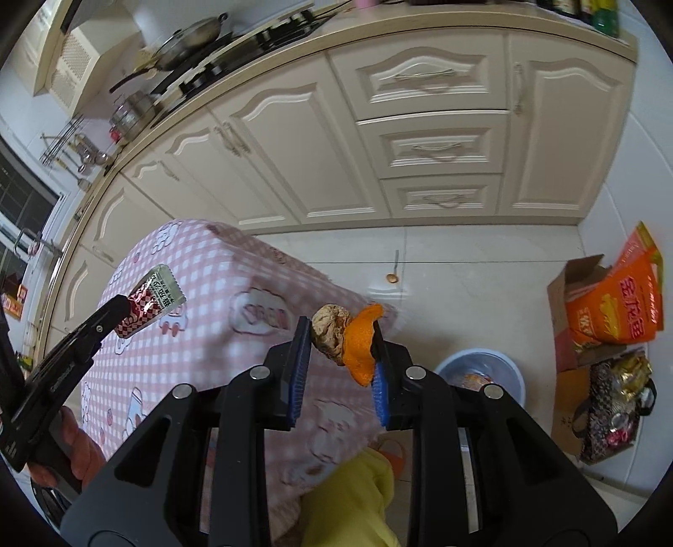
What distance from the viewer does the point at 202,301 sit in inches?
9.90

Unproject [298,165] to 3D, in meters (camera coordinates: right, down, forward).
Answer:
(-0.130, -0.308, 0.814)

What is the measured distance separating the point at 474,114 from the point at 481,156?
0.145 metres

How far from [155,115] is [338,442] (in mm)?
1759

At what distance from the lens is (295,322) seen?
28.3 centimetres

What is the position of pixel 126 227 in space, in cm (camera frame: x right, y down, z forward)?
(-109.6, -16.4, 100.9)

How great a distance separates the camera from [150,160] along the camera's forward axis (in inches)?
33.66

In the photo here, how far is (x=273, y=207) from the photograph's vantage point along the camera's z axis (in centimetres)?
106.5

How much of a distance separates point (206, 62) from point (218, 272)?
0.772 m

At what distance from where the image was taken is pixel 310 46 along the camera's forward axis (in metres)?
0.430

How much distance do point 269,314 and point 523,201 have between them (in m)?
0.881

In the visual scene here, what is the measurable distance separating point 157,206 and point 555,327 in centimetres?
189.8

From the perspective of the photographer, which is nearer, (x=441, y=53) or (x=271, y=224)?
(x=441, y=53)

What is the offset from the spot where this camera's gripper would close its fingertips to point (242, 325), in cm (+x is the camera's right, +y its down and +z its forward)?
(-8.7, 2.3, 8.7)

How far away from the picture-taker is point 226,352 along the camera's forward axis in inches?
8.18

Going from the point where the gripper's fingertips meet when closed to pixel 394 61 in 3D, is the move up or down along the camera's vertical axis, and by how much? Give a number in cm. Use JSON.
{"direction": "up", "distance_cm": 47.0}

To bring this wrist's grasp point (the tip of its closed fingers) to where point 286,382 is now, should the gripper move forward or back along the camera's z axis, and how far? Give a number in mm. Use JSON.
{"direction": "back", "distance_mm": 54}

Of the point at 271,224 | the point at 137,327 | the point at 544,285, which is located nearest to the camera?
the point at 137,327

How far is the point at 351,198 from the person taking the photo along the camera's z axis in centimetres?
92.4

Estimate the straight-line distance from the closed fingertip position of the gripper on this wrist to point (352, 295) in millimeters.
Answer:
258

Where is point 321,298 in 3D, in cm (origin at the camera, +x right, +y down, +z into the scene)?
(-2.2, 4.9, 32.6)

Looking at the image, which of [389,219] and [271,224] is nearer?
[389,219]

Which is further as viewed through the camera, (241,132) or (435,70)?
(241,132)

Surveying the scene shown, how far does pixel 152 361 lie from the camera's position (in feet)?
0.797

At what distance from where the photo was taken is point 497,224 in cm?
86.9

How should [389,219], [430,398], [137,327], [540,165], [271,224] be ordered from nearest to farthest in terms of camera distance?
[430,398], [137,327], [540,165], [389,219], [271,224]

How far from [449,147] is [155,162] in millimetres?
1131
